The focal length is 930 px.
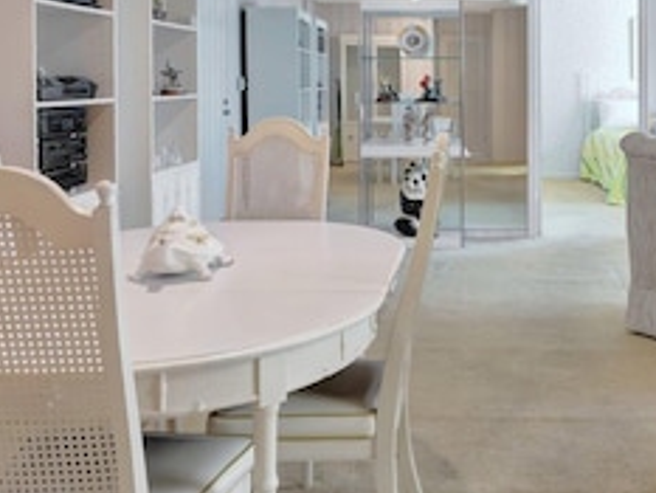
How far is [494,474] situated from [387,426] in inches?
31.2

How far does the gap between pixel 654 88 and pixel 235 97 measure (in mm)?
4627

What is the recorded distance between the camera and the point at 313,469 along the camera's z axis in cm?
303

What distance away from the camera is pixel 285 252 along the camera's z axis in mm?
2607

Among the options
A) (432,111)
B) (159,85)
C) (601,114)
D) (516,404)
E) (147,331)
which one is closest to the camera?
(147,331)

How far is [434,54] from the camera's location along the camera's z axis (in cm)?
708

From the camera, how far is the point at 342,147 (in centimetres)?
1104

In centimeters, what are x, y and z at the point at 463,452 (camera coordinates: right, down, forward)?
(45, 65, 310)

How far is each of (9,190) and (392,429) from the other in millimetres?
1144

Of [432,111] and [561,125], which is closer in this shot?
[432,111]

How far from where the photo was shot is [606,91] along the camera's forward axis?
852 centimetres

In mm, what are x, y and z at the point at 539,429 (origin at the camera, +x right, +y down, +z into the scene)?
(735, 621, 3261)

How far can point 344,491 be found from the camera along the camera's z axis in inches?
114

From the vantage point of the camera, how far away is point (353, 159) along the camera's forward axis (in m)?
11.2

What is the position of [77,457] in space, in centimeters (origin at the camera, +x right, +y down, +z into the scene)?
(-39, 32, 163)

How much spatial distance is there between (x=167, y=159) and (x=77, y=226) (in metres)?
3.88

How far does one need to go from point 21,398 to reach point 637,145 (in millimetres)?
3516

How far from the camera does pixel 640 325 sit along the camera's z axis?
4374 millimetres

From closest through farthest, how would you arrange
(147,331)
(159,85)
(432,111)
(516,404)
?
(147,331) → (516,404) → (159,85) → (432,111)

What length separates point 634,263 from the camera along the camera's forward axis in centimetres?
445

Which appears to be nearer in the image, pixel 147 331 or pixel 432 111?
pixel 147 331

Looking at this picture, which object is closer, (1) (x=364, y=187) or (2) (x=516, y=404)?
(2) (x=516, y=404)

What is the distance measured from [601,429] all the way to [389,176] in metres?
5.01
